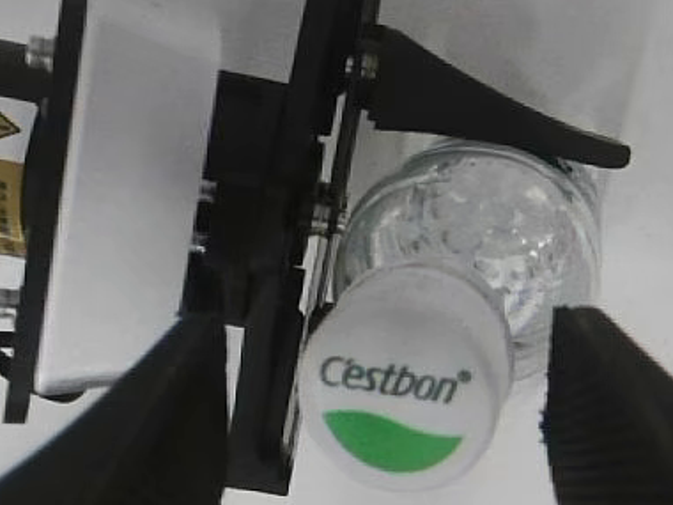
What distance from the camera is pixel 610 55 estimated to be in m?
0.27

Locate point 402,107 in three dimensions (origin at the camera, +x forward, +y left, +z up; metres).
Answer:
(0.209, -0.016, 0.035)

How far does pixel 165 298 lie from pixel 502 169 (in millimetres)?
80

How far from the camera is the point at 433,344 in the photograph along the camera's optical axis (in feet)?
0.42

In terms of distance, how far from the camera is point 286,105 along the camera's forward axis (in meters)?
0.20

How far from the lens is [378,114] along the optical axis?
21.0 cm

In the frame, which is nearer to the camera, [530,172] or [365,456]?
[365,456]

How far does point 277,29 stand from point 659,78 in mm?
130

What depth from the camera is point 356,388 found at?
0.13 metres

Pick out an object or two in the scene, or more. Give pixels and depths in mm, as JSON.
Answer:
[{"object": "cap", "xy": [406, 397], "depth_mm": 131}]

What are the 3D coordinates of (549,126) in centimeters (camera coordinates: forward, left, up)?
(21.2, -5.3, 3.1)

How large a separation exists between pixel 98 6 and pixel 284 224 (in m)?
0.07

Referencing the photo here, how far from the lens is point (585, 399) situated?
10.1 centimetres

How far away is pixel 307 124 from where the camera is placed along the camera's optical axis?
0.669 ft

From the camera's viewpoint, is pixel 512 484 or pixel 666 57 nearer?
pixel 666 57

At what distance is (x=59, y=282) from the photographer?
0.483 ft

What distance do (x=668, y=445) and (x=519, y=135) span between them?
0.446 feet

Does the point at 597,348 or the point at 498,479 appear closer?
the point at 597,348
